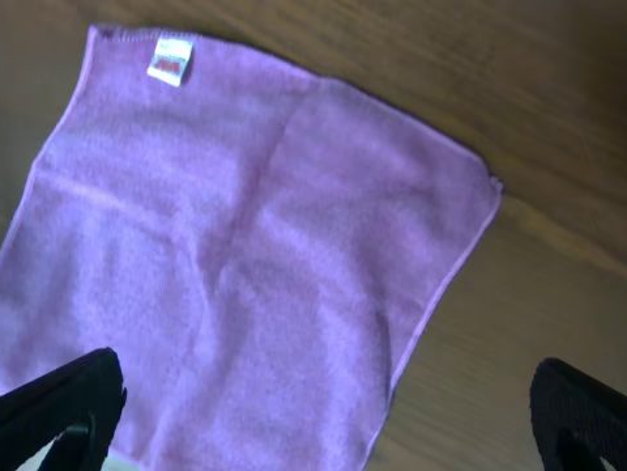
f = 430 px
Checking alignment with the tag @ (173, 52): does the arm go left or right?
Easy: left.
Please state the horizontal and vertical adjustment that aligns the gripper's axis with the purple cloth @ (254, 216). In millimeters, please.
Go 47 millimeters left and 35 millimeters down.
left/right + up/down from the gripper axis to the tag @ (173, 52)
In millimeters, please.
Go 99 millimeters left and 64 millimeters up.
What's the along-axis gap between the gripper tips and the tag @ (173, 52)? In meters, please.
It's 0.224 meters.
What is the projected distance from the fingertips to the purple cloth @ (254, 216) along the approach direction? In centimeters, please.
Looks like 18.7 centimeters.
